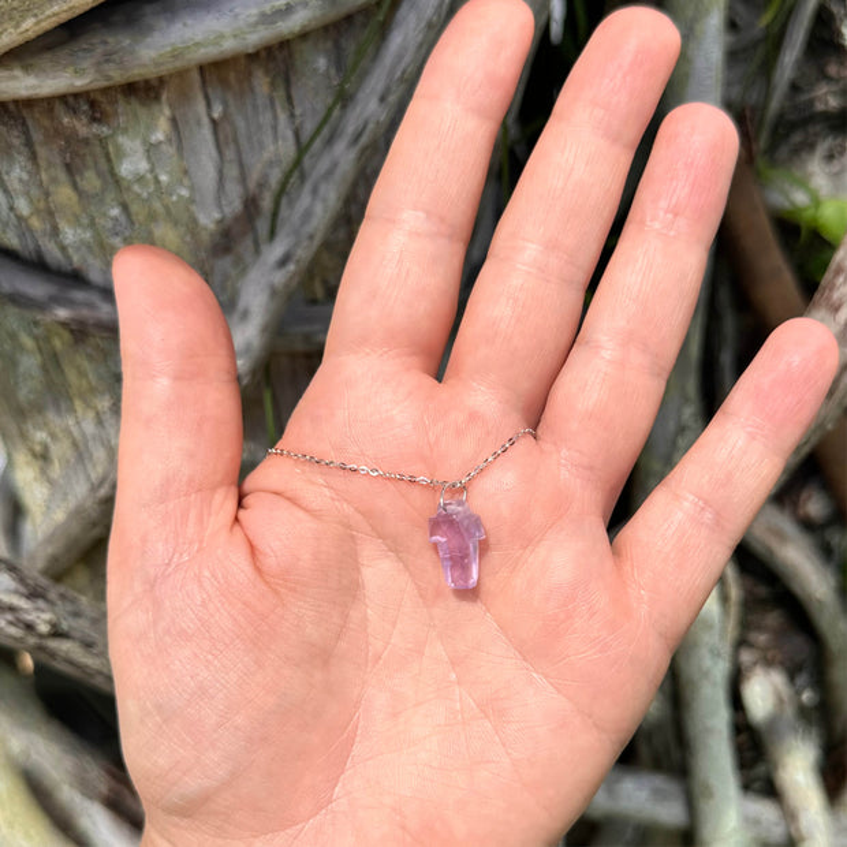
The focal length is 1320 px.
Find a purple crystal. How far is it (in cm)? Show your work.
Location: (458, 543)
Edges: (451, 500), (465, 588)
Size in pixels = √((465 − 451)² + (588 − 500)²) = 89 px
Physical size ≈ 1.8 cm
Distance = focal length × physical size ÷ size in pixels = 1320 × 1.8 ÷ 89 = 26.7 cm
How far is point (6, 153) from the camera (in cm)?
27.3
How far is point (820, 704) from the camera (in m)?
0.385
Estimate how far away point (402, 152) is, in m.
0.274
